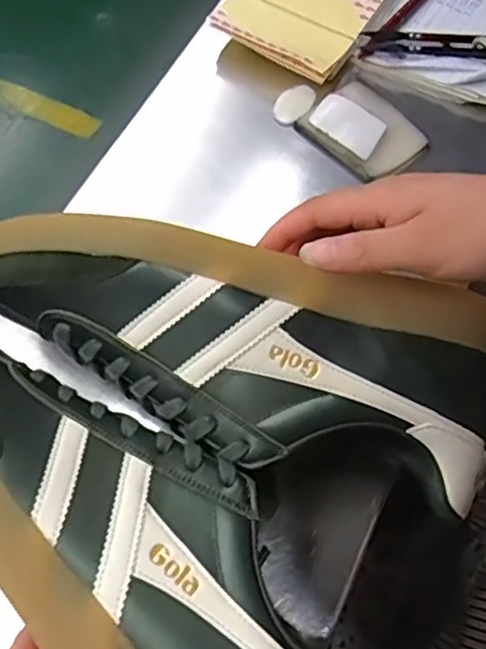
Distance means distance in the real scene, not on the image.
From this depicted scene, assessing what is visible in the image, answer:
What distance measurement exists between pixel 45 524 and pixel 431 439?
17.5cm

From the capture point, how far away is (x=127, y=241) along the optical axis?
320 mm

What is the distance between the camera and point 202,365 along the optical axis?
32.2 cm

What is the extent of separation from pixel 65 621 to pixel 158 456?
7.8cm

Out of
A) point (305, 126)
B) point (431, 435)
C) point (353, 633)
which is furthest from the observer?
point (353, 633)

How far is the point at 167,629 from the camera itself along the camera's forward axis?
288 mm

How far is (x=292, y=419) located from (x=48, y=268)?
0.458 feet

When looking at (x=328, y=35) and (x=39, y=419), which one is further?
(x=328, y=35)

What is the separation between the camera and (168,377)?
32.8cm

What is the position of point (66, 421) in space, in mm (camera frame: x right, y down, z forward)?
(-81, 44, 317)

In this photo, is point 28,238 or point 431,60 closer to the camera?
point 28,238

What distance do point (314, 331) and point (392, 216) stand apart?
0.219 feet

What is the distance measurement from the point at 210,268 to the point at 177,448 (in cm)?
8.7

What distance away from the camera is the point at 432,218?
0.289 metres

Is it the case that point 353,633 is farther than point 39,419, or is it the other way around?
point 353,633

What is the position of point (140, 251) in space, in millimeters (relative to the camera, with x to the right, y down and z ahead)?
(-48, -36, 318)

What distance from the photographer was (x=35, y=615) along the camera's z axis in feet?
0.882

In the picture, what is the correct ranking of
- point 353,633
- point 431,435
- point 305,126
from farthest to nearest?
point 353,633 → point 305,126 → point 431,435

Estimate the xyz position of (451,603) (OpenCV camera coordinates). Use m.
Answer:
(0.157, 0.206, 0.497)

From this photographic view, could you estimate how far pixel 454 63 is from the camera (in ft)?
1.514

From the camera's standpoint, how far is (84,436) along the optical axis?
1.037 ft

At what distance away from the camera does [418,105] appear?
0.469 m

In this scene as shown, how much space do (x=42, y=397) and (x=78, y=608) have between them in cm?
9.9
